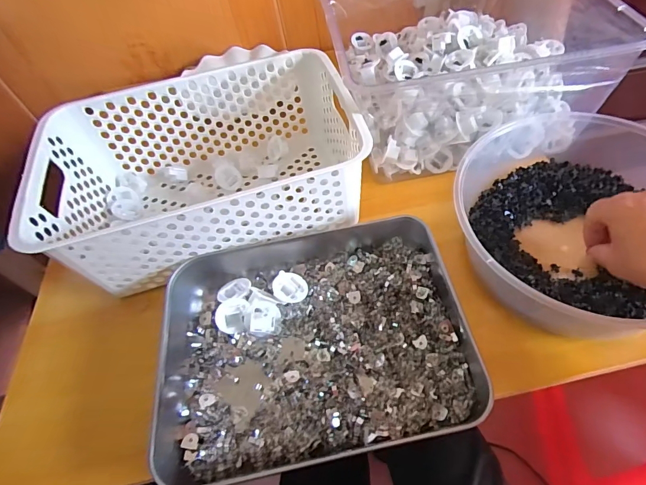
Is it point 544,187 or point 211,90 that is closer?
point 544,187

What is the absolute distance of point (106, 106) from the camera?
1.500 feet

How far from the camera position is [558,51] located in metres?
0.461

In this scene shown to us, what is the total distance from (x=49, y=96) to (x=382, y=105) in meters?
0.592

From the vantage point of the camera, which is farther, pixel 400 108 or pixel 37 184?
pixel 400 108

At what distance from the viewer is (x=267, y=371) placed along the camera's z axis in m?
0.359

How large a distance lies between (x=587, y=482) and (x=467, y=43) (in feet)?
2.007

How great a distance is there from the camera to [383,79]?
492 millimetres

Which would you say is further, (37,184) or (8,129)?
(8,129)

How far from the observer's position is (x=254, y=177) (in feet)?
1.672

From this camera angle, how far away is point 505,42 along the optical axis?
1.412ft

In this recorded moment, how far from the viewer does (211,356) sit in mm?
372

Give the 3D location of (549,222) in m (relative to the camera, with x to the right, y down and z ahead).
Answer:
(0.247, -0.022, 0.407)

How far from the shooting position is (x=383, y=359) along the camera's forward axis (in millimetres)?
342

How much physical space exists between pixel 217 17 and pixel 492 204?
1.676 ft

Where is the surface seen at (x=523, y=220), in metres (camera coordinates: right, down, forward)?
(0.217, -0.024, 0.406)

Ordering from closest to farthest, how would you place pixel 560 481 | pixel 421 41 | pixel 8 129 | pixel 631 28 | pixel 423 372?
pixel 423 372, pixel 631 28, pixel 421 41, pixel 560 481, pixel 8 129

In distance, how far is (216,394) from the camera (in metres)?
0.350

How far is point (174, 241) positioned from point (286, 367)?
151mm

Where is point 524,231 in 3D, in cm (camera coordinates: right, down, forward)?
(21.6, -1.2, 40.2)

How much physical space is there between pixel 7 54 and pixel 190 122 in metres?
0.356

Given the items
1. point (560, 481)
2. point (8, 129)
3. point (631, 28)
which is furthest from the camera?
point (8, 129)
